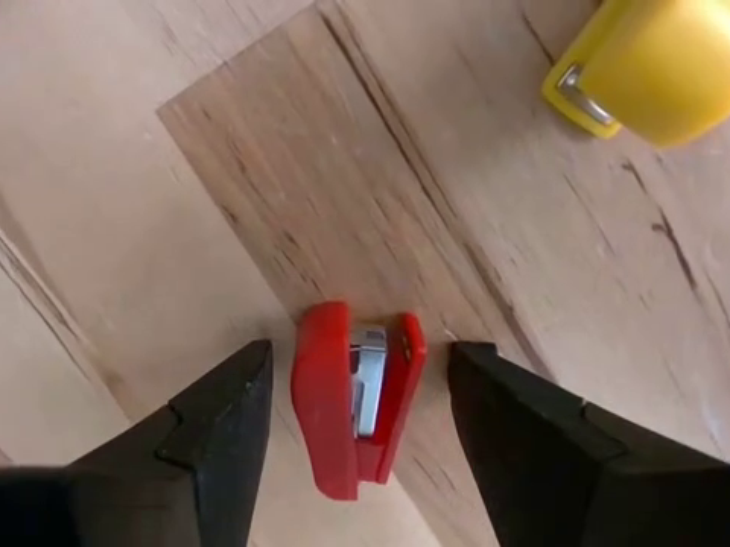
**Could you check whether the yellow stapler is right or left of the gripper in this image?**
right

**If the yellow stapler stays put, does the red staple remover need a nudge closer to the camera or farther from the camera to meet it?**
closer

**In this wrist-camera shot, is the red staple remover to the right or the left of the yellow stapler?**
left

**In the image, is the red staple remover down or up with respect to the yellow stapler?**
down

